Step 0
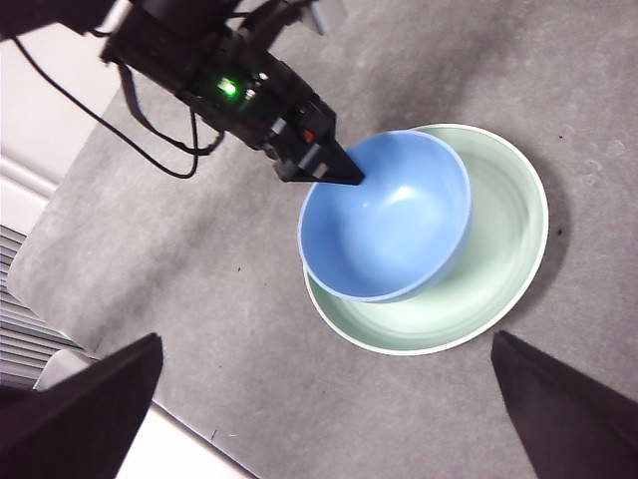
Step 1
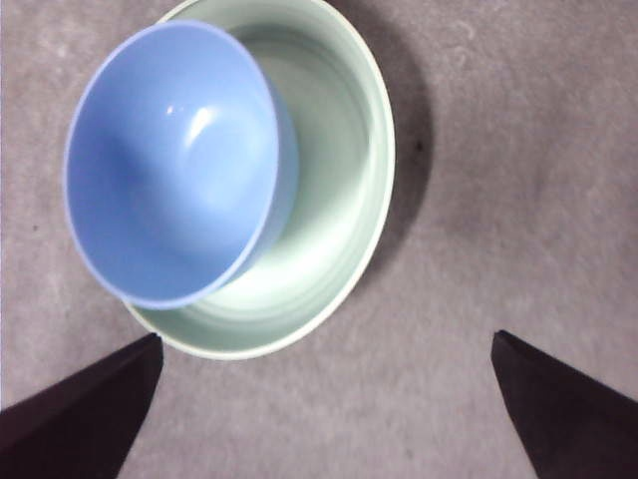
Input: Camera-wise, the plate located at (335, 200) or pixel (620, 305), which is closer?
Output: pixel (620, 305)
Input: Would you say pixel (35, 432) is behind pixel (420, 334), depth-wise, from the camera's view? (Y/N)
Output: N
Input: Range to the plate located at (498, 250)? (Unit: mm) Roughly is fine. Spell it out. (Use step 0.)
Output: three hundred thirty-eight millimetres
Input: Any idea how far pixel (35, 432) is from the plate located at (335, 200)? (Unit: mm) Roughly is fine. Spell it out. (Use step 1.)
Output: one hundred seventy-nine millimetres
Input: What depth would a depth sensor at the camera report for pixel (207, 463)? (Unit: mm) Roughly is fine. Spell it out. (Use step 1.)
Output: two hundred seventy-one millimetres
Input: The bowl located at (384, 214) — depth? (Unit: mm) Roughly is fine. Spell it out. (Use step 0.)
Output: three hundred ninety millimetres
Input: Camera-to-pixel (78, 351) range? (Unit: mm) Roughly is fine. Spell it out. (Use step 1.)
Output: three hundred twenty-two millimetres
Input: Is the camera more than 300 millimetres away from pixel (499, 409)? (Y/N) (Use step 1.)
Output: N
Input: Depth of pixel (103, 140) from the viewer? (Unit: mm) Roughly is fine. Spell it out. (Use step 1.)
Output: two hundred fifty-four millimetres
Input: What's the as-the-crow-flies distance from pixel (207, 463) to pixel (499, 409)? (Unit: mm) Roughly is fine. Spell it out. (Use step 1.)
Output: one hundred seventy-four millimetres
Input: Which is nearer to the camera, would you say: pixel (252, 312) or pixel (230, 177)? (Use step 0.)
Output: pixel (252, 312)
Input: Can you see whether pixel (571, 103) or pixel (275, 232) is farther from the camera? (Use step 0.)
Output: pixel (275, 232)
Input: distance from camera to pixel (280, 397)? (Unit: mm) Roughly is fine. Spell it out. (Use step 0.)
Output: three hundred eighty-one millimetres
